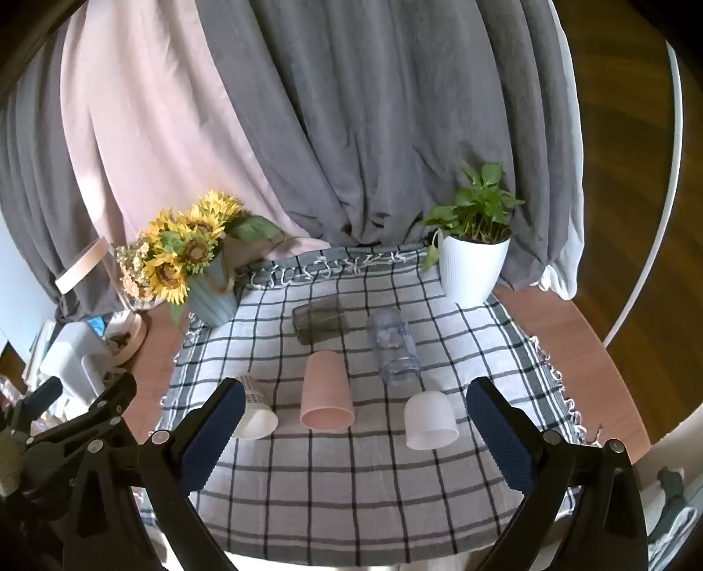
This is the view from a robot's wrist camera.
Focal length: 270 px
<question>Please tell me the depth of the surface at (210, 119) as seen from the camera.</question>
<answer>About 41.0 centimetres from the camera.</answer>
<question>is the surface at (374, 156) more distant from the lens than the surface at (541, 110)
Yes or no?</question>
<answer>Yes.</answer>
<question>Quick one: how much further out is the surface at (336, 476) than the surface at (509, 424)?</question>
<answer>Just about 23.9 centimetres.</answer>
<question>From this vantage point, how far off is the surface at (341, 510)?</question>
<answer>Around 27.1 centimetres.</answer>
<question>Could you estimate how far the surface at (568, 396) is from the camera?</question>
<answer>Approximately 33.1 centimetres.</answer>
<question>Length of the straight line joining the surface at (341, 510) and the surface at (541, 110)?</question>
<answer>Straight line: 68.2 centimetres.</answer>
